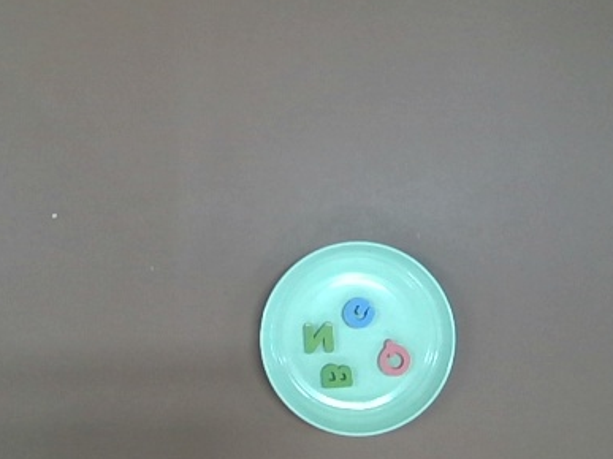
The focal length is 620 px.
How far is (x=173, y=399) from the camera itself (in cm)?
63.7

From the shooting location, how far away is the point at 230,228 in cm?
65.0

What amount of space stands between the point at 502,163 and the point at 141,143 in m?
0.38

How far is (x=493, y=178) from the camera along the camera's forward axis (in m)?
0.66

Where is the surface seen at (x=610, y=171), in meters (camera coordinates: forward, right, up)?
(0.666, 0.320, 0.060)

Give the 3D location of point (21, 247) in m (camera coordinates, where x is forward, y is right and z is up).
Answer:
(0.641, -0.306, -0.019)

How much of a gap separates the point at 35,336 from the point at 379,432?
1.235 ft

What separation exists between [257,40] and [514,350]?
1.400ft

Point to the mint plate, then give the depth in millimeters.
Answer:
(396, 288), 647 millimeters

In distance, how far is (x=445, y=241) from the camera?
656 millimetres

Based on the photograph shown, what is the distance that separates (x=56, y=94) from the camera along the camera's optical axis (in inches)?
25.69

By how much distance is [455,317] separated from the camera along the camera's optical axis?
65.1 cm

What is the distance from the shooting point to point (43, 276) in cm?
64.0

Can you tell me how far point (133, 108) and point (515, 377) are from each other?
1.626 feet

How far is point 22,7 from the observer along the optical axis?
0.66 metres
